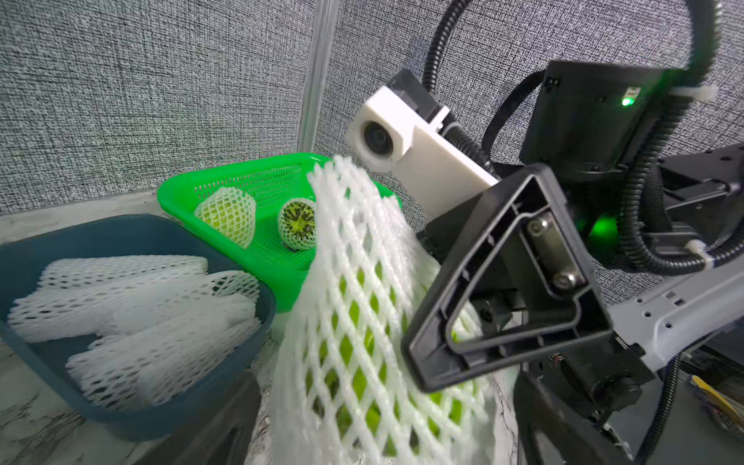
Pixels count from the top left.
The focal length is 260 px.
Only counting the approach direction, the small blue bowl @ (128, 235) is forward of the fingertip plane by 9in.
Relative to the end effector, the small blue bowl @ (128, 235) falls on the left.
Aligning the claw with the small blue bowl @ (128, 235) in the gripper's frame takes 12in to the left and 2in down.
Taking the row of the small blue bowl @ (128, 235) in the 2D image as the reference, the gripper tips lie below it.
